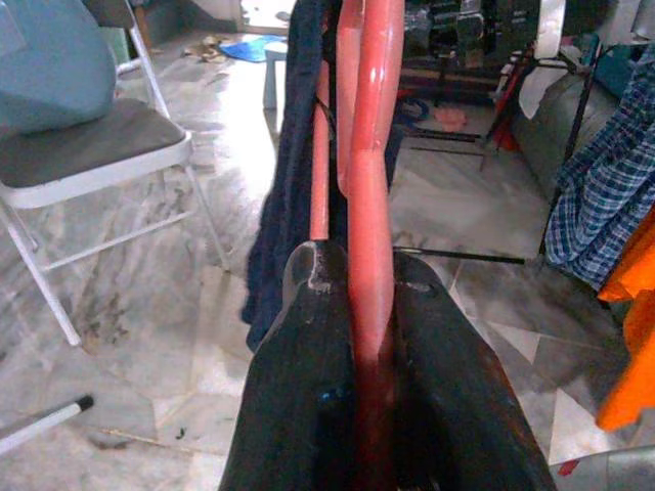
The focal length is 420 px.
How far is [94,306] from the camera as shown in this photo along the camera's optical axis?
107.6 cm

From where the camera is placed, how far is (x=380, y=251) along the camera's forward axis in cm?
7.4

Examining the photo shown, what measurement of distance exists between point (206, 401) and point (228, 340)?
6.45 inches

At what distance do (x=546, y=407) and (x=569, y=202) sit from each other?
0.497 m

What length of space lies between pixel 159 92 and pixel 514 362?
1.142m

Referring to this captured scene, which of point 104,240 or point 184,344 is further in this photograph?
point 104,240

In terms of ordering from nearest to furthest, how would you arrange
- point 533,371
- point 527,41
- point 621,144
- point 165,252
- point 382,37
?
1. point 382,37
2. point 527,41
3. point 621,144
4. point 533,371
5. point 165,252

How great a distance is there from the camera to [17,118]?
0.899 meters

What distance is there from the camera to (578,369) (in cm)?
102.7

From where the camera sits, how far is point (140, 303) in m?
1.094

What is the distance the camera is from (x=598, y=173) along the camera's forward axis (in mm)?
674

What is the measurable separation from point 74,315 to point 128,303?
0.128 meters

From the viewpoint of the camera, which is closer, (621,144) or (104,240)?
(621,144)

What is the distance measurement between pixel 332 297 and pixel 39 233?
150.4 cm

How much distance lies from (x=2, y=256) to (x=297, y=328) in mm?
1473

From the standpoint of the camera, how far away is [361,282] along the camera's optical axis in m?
0.072

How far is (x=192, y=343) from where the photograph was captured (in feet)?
3.322

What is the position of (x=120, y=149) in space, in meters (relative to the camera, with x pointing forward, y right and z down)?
(0.881, -0.447, -0.203)

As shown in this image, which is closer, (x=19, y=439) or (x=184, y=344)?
(x=19, y=439)

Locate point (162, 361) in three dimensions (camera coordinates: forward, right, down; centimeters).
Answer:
(96.9, -39.3, 27.4)

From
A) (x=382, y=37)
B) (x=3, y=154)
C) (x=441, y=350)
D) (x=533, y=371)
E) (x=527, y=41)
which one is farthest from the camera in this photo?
(x=533, y=371)

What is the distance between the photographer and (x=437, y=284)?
0.075 meters

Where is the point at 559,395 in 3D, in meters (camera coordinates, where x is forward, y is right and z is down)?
(0.970, 0.540, 0.355)
